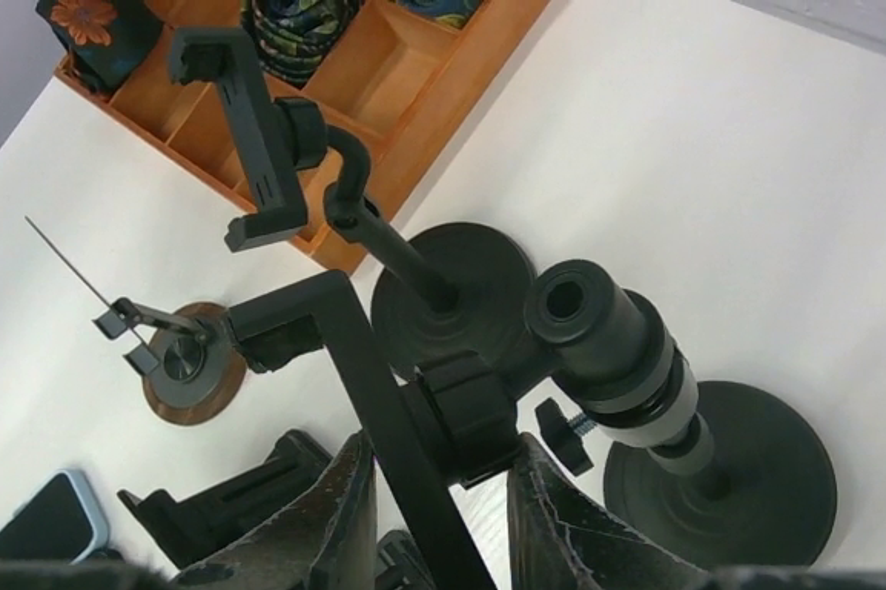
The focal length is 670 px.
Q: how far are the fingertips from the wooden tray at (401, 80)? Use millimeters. 411 mm.
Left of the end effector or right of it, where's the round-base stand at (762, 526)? Right.
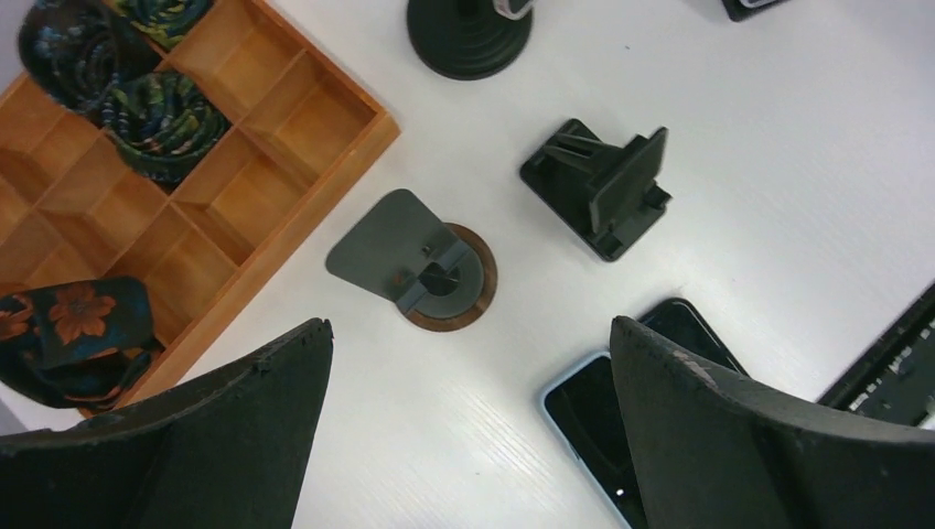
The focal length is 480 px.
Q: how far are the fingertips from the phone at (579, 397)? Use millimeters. 272 mm.
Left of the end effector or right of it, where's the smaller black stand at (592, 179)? Right.
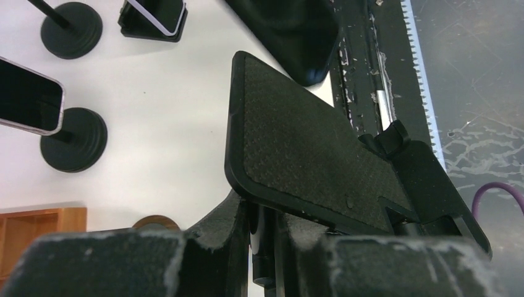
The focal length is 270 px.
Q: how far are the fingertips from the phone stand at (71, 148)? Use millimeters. 428 mm.
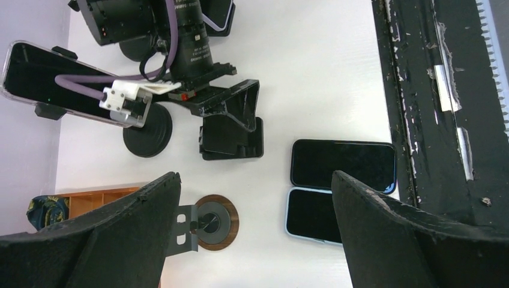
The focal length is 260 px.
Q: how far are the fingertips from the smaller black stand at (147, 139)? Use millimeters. 417 mm.
